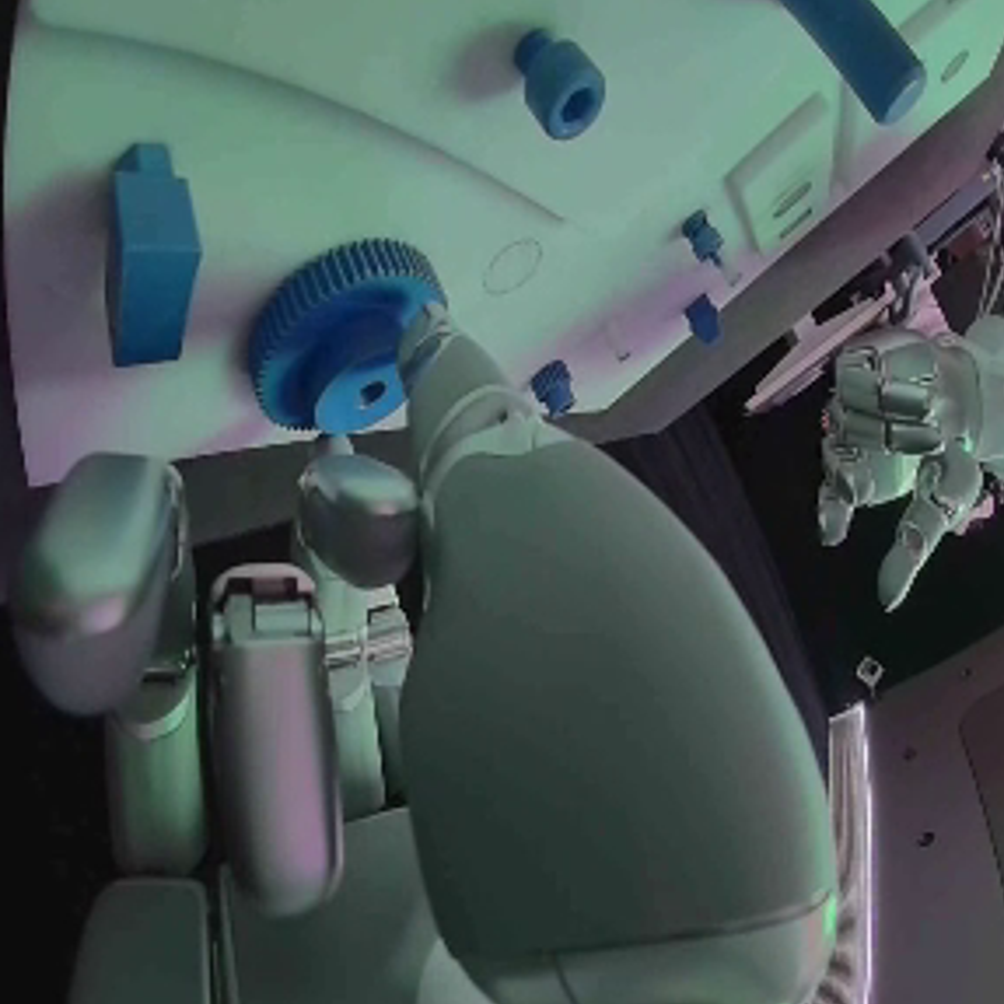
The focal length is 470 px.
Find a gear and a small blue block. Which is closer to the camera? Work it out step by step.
Gear: pixel (323, 351), depth ≈ 11.6 cm
Small blue block: pixel (155, 257), depth ≈ 5.6 cm
Compare the depths: 5.6 < 11.6
Closer: small blue block
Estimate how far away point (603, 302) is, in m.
0.210
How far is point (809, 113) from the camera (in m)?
0.130
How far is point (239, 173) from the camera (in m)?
0.076
